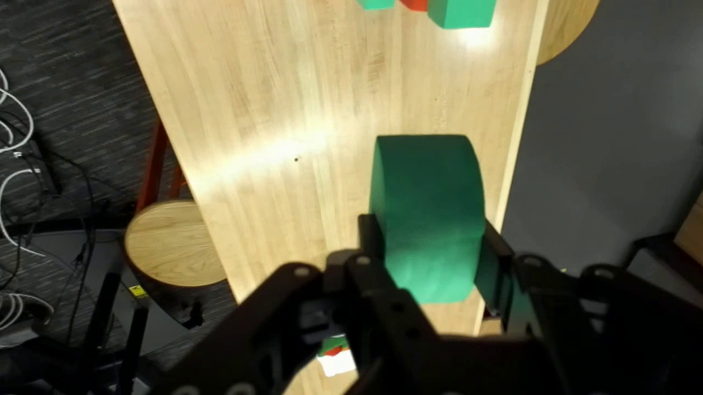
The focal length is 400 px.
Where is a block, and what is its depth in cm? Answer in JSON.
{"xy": [431, 202], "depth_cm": 14.4}
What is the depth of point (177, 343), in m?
2.327
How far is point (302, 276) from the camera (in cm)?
11.4
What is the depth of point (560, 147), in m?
2.151
